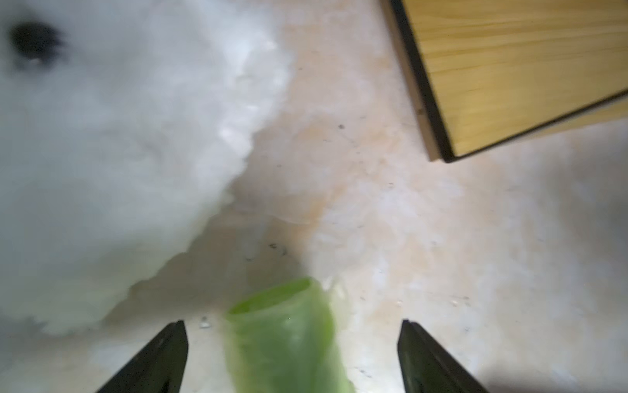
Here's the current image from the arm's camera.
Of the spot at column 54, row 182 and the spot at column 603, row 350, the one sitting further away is the spot at column 603, row 350.
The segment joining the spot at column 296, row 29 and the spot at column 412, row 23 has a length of 0.089 m.
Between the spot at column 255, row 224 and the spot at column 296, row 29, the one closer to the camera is the spot at column 255, row 224.
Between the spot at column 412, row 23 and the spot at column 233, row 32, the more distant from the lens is the spot at column 412, row 23.
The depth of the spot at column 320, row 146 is 0.175 m.
